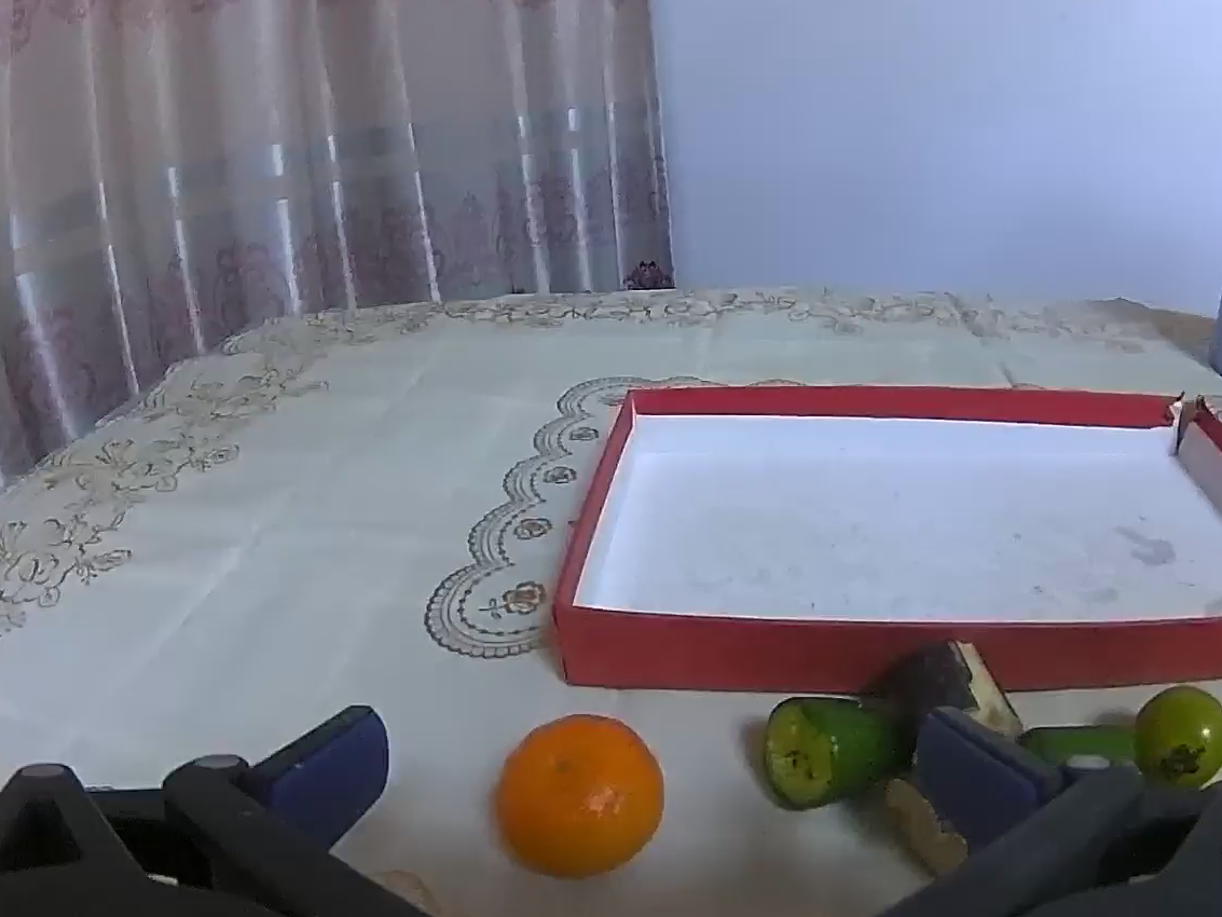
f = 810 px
If the robot finishes with the large orange mandarin at (x=582, y=785) and moves on to the green round fruit at (x=1182, y=731), is its sideways motion in the image to the left or right? right
If a detector's box slid from the green round fruit at (x=1182, y=731) onto the large orange mandarin at (x=582, y=785) by mistake, did it slide left or right? left
